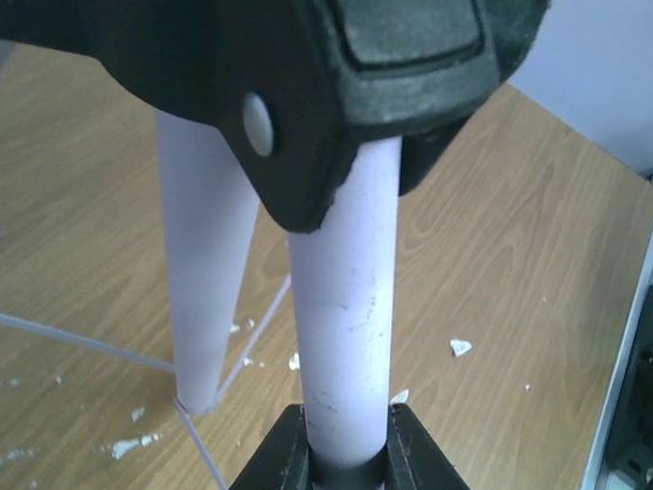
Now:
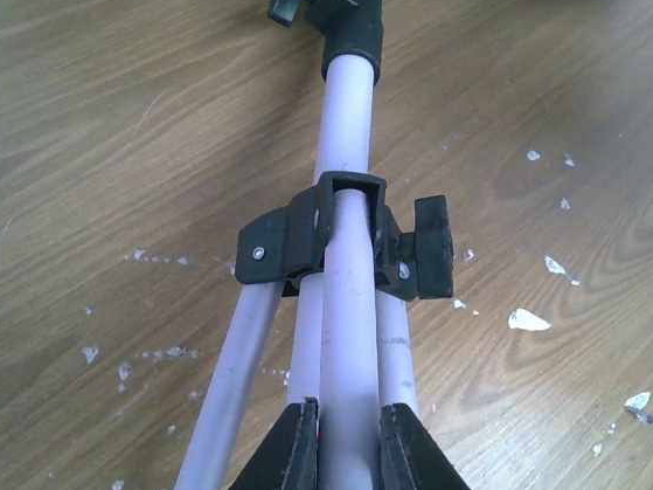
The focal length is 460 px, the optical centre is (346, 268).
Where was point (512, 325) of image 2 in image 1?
[292, 367]
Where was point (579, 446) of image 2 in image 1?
hidden
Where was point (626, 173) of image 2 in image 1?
hidden
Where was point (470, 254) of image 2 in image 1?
[251, 323]
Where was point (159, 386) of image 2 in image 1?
[2, 485]
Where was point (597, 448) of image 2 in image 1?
hidden
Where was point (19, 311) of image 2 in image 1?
out of view
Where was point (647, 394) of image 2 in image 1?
[406, 391]
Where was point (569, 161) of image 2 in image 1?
hidden
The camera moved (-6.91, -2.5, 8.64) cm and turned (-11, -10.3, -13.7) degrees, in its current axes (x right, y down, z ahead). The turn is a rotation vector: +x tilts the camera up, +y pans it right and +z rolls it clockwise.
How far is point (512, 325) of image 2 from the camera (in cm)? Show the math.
Match in image 1: (292, 367)
Lens distortion: small
With the camera's turn undone = (292, 367) rotated by (11, 10.3, 13.7) degrees = (364, 272)
Parallax in x = 364 − 512 = -148 px
Pixels from centre = 364 − 346 = 18 px
Depth = (focal length × move right − pixels from centre × move ahead) ÷ parallax = (460 × (-6.91) − 18 × 8.64) ÷ (-148) = (-3178.6 − 155.52) ÷ (-148) = -3334.12 ÷ (-148) = 22.5 cm
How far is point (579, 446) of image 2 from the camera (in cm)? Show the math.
Match in image 1: hidden, so can't triangulate
Estimated depth ≈ 21.6 cm
